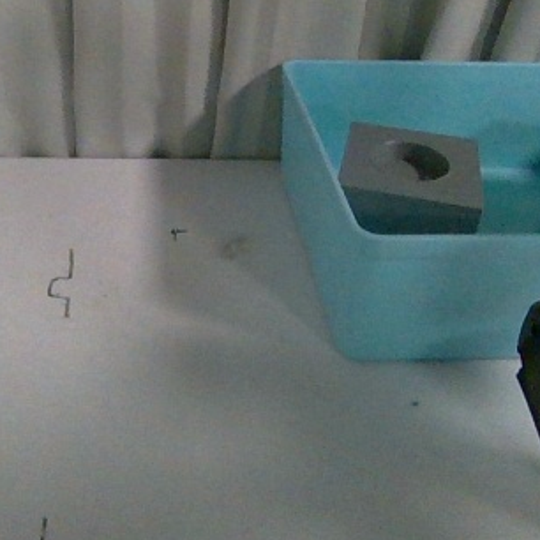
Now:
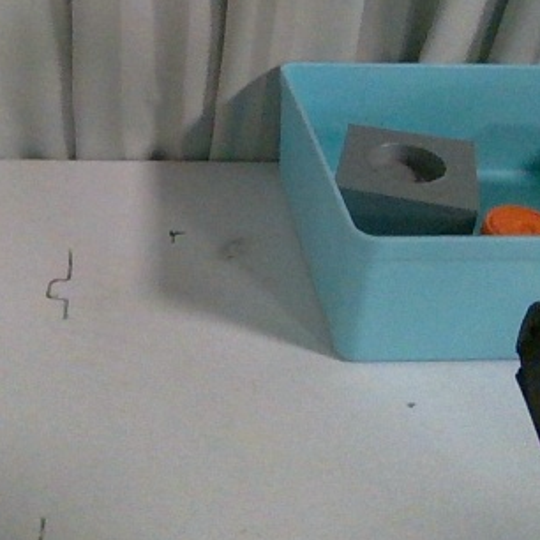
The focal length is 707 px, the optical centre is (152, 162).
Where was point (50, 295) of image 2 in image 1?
[51, 294]
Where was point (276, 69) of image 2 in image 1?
[278, 67]
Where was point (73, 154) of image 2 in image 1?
[74, 152]
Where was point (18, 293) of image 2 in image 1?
[19, 292]
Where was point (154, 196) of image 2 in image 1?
[155, 195]
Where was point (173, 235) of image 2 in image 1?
[175, 233]
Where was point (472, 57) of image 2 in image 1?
[474, 55]
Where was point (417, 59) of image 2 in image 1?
[419, 56]
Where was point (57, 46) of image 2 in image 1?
[58, 44]
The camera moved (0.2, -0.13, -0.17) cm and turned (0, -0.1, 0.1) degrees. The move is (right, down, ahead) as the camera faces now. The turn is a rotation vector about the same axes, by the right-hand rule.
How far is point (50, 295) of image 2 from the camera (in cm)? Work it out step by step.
Same point in image 1: (51, 294)
Lens distortion: small
With the camera's turn undone = (51, 294) rotated by (0, 0.1, -0.1) degrees = (52, 294)
Shift in x = 52 - 50 = 2 px, too small to triangulate
Depth by eye ≈ 48.5 cm
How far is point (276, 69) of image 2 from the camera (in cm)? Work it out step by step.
Same point in image 1: (278, 67)
Lens distortion: small
With the camera's turn undone = (278, 67) rotated by (0, 0.1, -0.1) degrees = (279, 67)
Shift in x = 279 - 276 = 3 px, too small to triangulate
Depth by eye ≈ 57.4 cm
